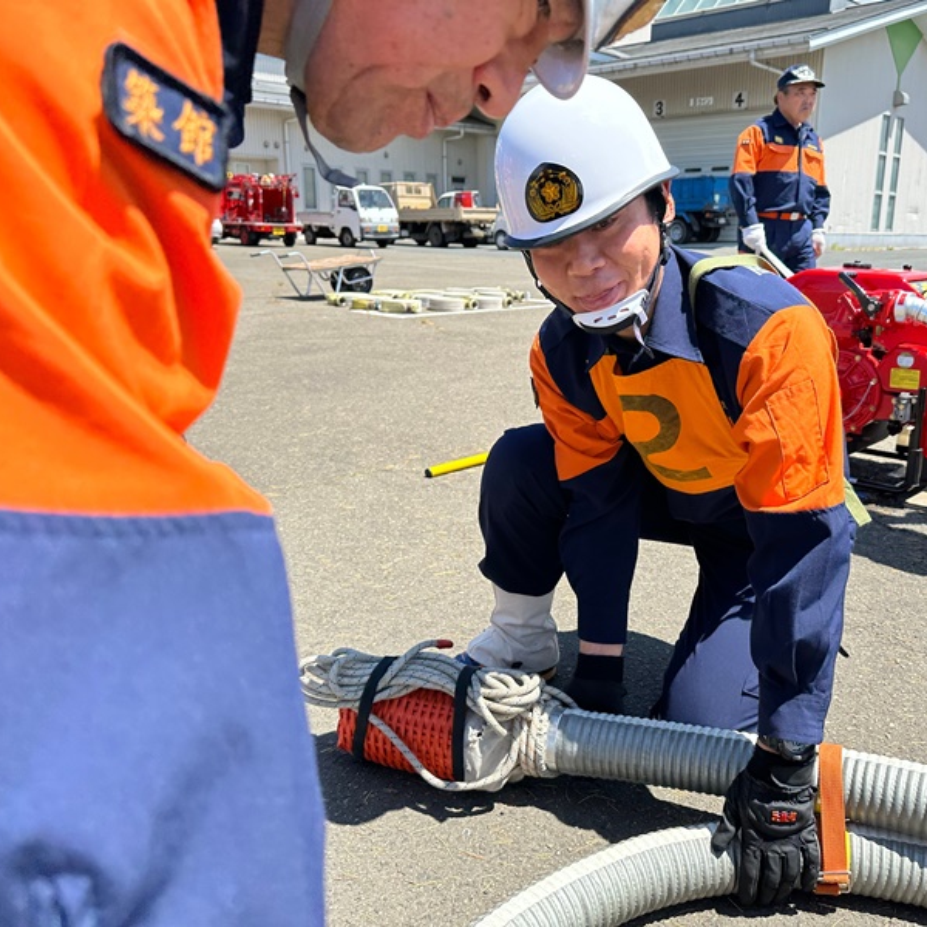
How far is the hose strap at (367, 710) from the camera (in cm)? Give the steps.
Edges: (379, 657), (368, 762)
True span ≈ 25.6 cm
Span in the image = √((379 - 368)² + (762 - 657)²) = 106 px
Focal length ≈ 950 px
Depth = focal length · true span / span in the image = 950 · 25.6 / 106 = 229.4 cm
